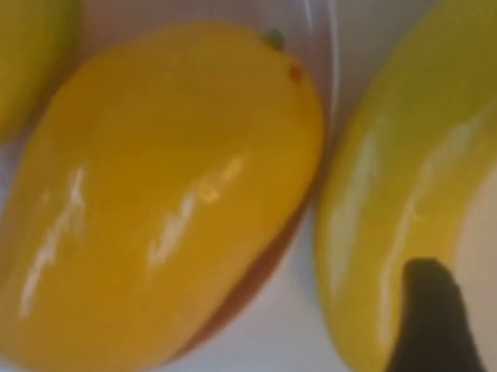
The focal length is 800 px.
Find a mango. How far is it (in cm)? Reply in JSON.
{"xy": [170, 162], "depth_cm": 19.8}
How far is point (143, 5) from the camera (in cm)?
26.4
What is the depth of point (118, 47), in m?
0.228
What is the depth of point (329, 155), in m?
0.233
